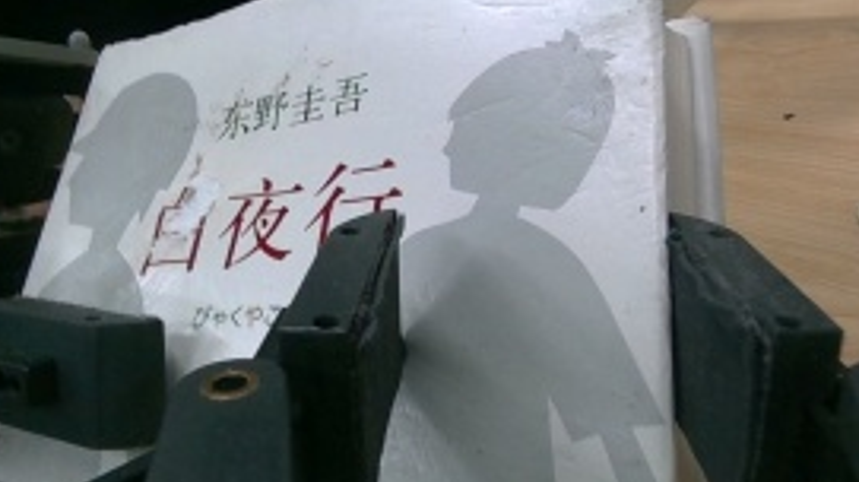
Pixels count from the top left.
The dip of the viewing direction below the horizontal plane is 28 degrees.
